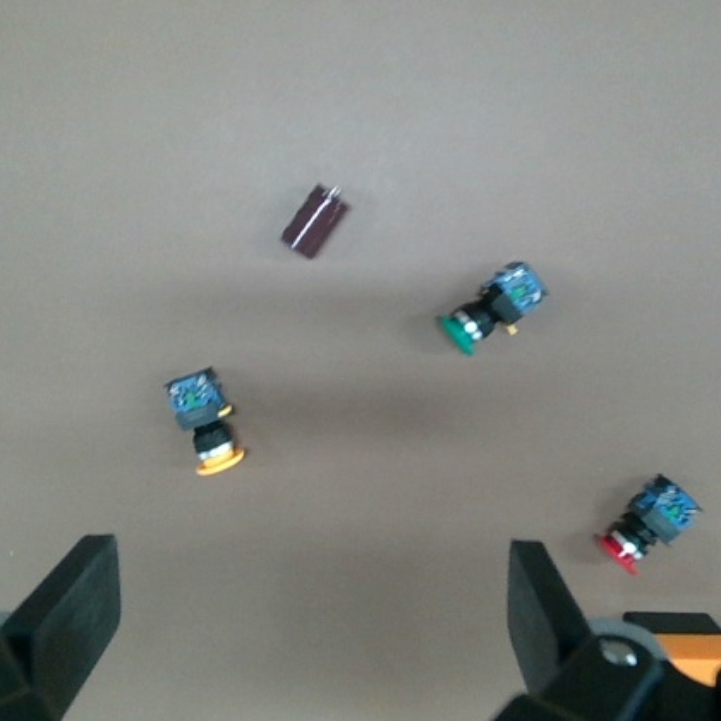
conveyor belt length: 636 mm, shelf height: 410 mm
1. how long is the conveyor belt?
636 mm
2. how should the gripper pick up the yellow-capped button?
gently, by the sides of its body
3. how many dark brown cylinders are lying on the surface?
just one
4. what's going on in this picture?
a few small electrical-looking parts are spread out on a plain grayish surface, with dark gripper fingers showing at the bottom.
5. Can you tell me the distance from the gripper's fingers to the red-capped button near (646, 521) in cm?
That's about 45 centimeters.
